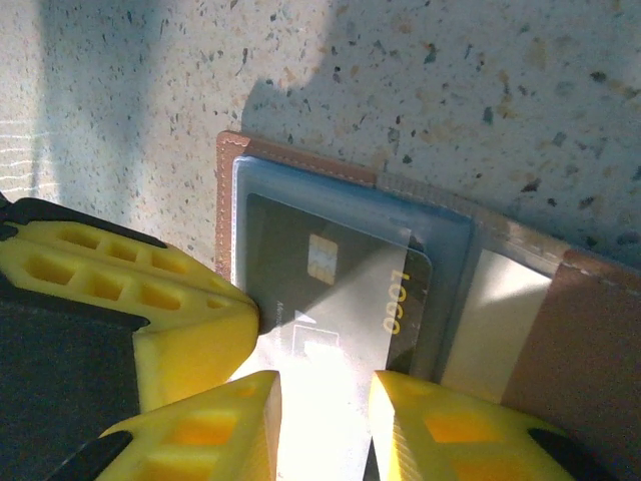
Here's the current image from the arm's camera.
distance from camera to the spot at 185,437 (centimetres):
7.0
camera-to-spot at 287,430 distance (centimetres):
12.2
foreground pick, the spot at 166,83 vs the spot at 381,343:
spot at 381,343
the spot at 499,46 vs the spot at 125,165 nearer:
spot at 499,46
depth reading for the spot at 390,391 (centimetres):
7.8
